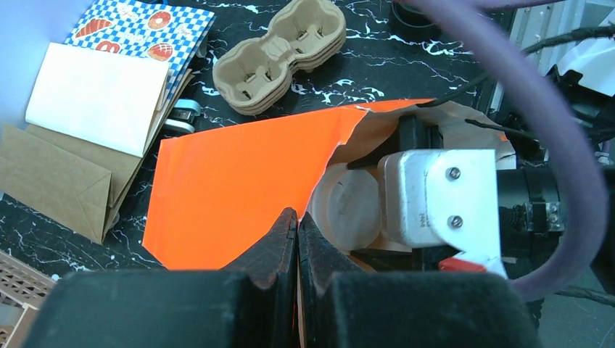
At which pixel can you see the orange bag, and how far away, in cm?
(233, 182), 18.6 cm

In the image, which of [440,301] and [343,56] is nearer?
[440,301]

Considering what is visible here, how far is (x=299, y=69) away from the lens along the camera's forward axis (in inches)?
18.65

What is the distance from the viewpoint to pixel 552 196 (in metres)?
0.173

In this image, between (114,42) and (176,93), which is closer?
(176,93)

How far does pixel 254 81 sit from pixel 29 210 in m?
0.443

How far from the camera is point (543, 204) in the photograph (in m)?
0.172

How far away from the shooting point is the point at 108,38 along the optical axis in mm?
560

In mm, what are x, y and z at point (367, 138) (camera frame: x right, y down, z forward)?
(49, -28, 233)

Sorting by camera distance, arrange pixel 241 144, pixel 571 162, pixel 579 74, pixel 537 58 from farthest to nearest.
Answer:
pixel 537 58 → pixel 579 74 → pixel 241 144 → pixel 571 162

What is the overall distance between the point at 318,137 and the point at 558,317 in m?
0.423

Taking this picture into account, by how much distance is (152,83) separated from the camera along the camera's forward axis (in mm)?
479

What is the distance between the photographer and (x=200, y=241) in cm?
19.0

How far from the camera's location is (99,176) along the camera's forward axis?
0.443 m

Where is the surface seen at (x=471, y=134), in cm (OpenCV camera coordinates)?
(12.9, -3.2, 23.7)

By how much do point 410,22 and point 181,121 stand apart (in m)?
0.391

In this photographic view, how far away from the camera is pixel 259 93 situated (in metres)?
0.444

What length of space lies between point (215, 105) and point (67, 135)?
0.252 m
